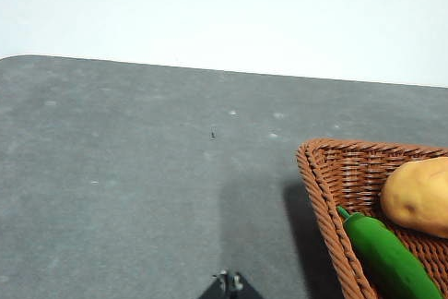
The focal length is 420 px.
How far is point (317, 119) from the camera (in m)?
0.579
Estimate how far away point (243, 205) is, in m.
0.380
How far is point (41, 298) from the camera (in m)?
0.267
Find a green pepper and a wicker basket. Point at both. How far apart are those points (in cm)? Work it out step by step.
Green pepper: pixel (403, 284), depth: about 26.0 cm
Wicker basket: pixel (335, 220), depth: about 26.6 cm
Gap across the image: about 5.7 cm
Depth gap = 26.6 - 26.0 = 0.6 cm
Straight-line distance = sqrt(gap across the image^2 + depth gap^2) = sqrt(5.7^2 + 0.6^2) = 5.7 cm
